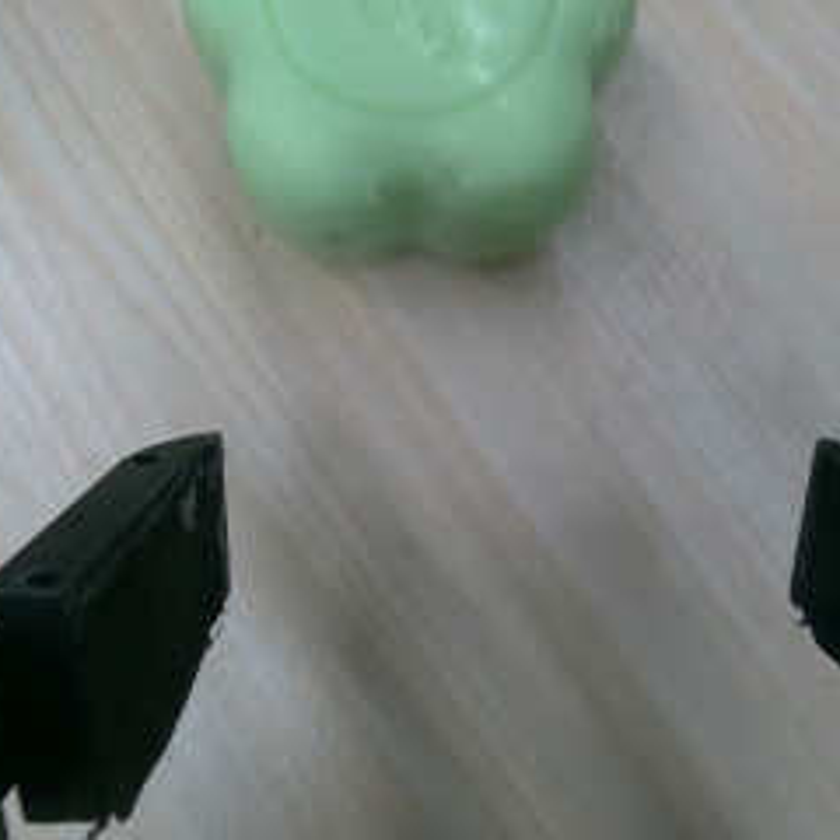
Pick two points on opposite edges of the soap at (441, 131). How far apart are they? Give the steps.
Actual size ≈ 4.8 cm
Edges: (225, 131), (593, 131)
Size in pixels = 593 - 225 = 368 px
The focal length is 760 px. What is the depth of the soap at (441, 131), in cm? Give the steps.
Distance from the camera = focal length × actual size / size in pixels = 760 × 4.8 / 368 = 9.9 cm
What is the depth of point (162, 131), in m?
0.131
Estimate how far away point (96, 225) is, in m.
0.130
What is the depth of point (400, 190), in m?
0.099
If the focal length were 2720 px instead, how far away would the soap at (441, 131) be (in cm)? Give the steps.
Distance from the camera = focal length × actual size / size in pixels = 2720 × 4.8 / 368 = 35.5 cm
